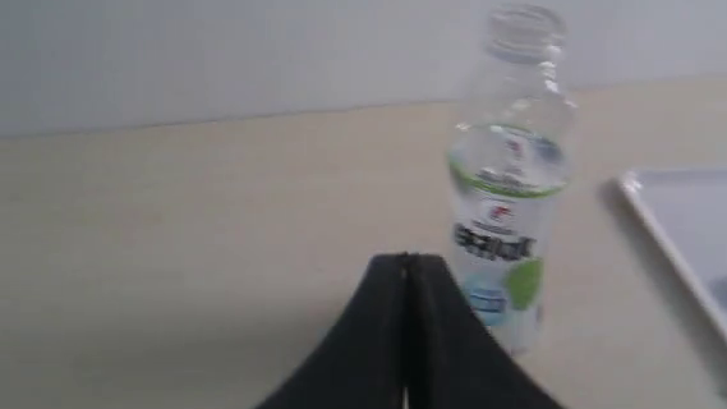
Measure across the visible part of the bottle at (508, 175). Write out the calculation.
Physical span: about 6.3 cm
Opposite edges: (448, 163), (563, 187)
Span in pixels = sqrt((563 - 448)^2 + (187 - 163)^2) = 117 px
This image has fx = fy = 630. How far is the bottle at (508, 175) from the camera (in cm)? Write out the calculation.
Distance = focal length * physical span / span in pixels = 630 * 6.3 / 117 = 33.9 cm
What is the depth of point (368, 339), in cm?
8.1
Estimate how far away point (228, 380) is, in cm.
38.6
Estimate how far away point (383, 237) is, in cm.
50.2
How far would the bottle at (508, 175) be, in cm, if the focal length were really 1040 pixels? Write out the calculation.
Distance = focal length * physical span / span in pixels = 1040 * 6.3 / 117 = 56.0 cm
